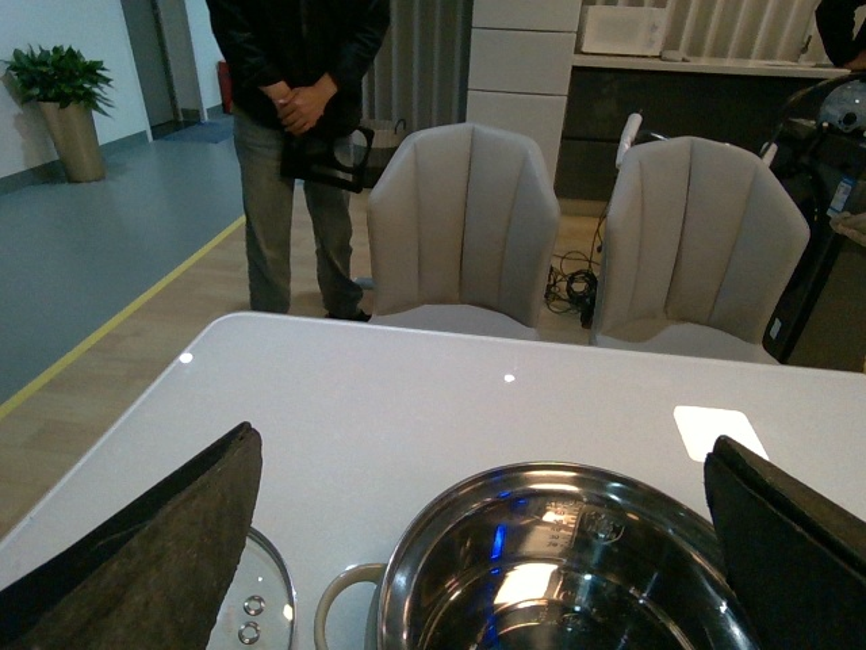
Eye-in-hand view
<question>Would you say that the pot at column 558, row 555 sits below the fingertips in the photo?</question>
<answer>yes</answer>
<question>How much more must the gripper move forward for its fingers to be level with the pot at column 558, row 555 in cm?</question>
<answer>18.1</answer>
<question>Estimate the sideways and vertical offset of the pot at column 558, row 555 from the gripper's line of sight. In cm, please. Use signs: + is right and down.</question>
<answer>8.3, 26.6</answer>
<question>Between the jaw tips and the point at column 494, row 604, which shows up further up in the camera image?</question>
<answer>the jaw tips</answer>
